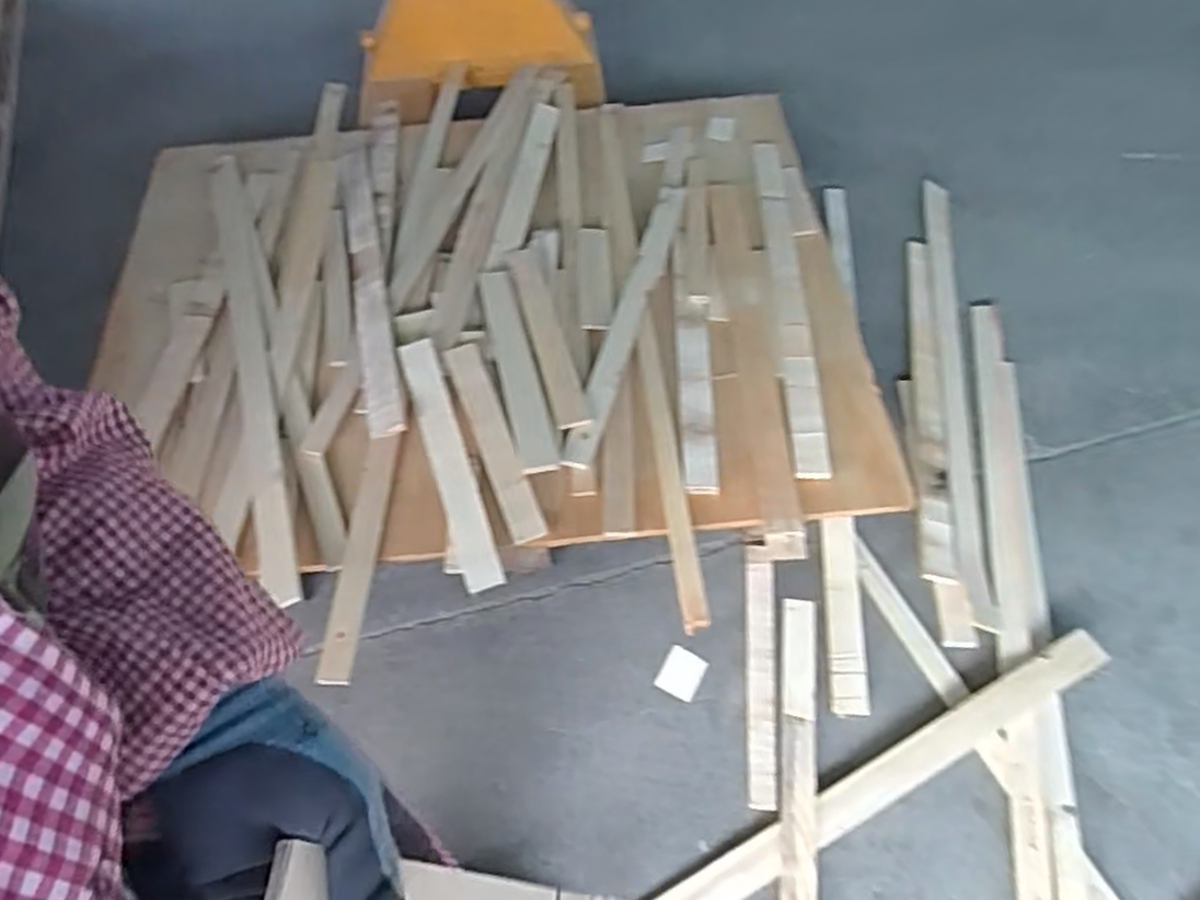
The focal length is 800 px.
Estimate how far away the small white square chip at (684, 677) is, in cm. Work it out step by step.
Edge pixels: (693, 652), (671, 696)
Actual size ≈ 7.3 cm
Size in the image = √((693 − 671)² + (696 − 652)²) = 49 px
Depth = focal length × actual size ÷ size in the image = 800 × 7.3 ÷ 49 = 119.2 cm
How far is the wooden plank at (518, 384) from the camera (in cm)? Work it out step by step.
Edge pixels: (490, 271), (544, 471)
Actual size ≈ 32.6 cm
Size in the image = √((544 − 490)² + (471 − 271)²) = 207 px
Depth = focal length × actual size ÷ size in the image = 800 × 32.6 ÷ 207 = 126.0 cm
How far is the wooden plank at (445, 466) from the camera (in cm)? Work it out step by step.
Edge pixels: (409, 343), (482, 590)
Actual size ≈ 37.7 cm
Size in the image = √((482 − 409)² + (590 − 343)²) = 258 px
Depth = focal length × actual size ÷ size in the image = 800 × 37.7 ÷ 258 = 116.9 cm
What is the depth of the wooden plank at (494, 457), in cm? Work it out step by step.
Edge pixels: (457, 345), (533, 543)
Actual size ≈ 31.5 cm
Size in the image = √((533 − 457)² + (543 − 345)²) = 212 px
Depth = focal length × actual size ÷ size in the image = 800 × 31.5 ÷ 212 = 118.9 cm
